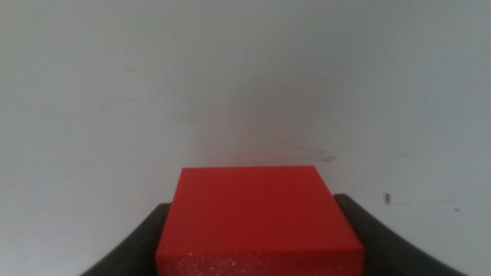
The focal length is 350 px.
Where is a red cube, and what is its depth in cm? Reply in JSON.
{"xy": [256, 222], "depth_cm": 9.9}
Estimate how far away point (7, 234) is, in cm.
15.1
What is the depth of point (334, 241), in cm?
9.2
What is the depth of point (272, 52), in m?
0.134
